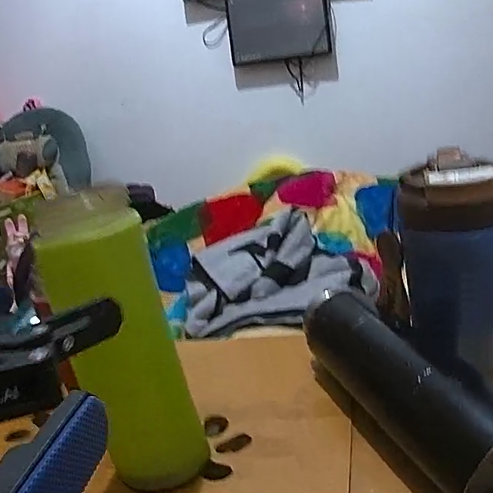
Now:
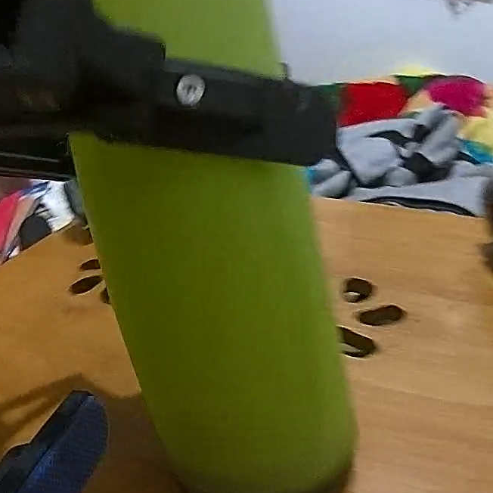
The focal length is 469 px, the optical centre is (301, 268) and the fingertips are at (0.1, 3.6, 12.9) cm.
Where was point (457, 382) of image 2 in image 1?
[297, 486]
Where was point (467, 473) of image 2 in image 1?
out of view
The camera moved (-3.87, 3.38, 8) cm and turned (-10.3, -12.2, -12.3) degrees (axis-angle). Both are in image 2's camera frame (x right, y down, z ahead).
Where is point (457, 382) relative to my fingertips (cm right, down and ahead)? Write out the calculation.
In image 1: (297, 486)
Lens distortion: too large to triangulate
Depth by eye ~ 19.2 cm
Right of the camera ~ 6.8 cm
Down from the camera ~ 5.0 cm
Offset = (right, down, depth) - fingertips = (6.8, 5.0, 19.2) - (0.1, 3.6, 12.9) = (6.7, 1.4, 6.3) cm
Between the fingers? no
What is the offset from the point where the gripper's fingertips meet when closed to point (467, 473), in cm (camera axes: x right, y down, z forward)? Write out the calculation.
In image 1: out of view, so can't triangulate
Depth by eye ~ 15.1 cm
Right of the camera ~ 6.1 cm
Down from the camera ~ 7.5 cm
Offset = (right, down, depth) - fingertips = (6.1, 7.5, 15.1) - (0.1, 3.6, 12.9) = (6.0, 3.9, 2.2) cm
Between the fingers? no
